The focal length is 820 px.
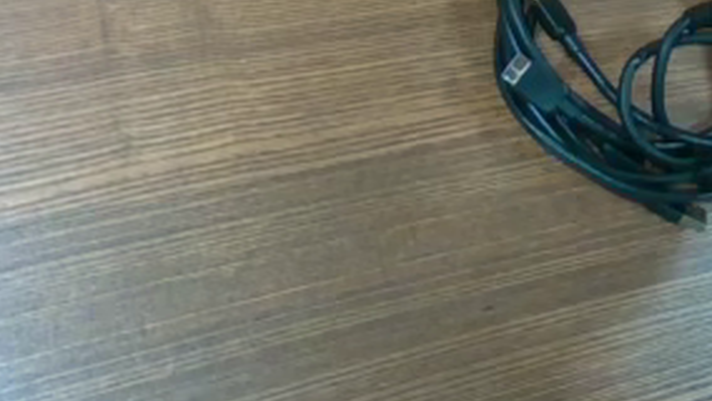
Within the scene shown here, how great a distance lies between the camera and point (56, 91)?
33.1 cm

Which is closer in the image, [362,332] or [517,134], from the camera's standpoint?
[362,332]

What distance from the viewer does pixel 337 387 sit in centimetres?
31.6

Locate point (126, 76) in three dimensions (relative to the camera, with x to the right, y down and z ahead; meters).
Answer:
(-0.087, -0.049, 0.335)

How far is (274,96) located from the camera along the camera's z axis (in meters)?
0.339

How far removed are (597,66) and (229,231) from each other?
175 mm

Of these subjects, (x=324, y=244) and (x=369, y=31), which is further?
(x=369, y=31)

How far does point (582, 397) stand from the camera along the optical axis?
1.059 ft

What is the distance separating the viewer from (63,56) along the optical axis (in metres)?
0.334

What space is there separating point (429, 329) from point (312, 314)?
46 mm

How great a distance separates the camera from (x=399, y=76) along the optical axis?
34.5 cm

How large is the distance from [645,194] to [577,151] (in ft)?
0.114

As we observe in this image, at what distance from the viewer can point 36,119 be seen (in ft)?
1.076

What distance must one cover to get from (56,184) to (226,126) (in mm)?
64

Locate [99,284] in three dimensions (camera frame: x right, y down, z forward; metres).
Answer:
(-0.091, 0.030, 0.317)

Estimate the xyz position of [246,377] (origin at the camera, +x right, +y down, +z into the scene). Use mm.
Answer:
(-39, 65, 314)

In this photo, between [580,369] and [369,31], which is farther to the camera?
[369,31]

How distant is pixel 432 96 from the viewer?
344 millimetres

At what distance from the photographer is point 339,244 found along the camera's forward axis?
12.90 inches

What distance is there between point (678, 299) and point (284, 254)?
16.7 cm

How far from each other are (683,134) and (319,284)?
0.547 feet
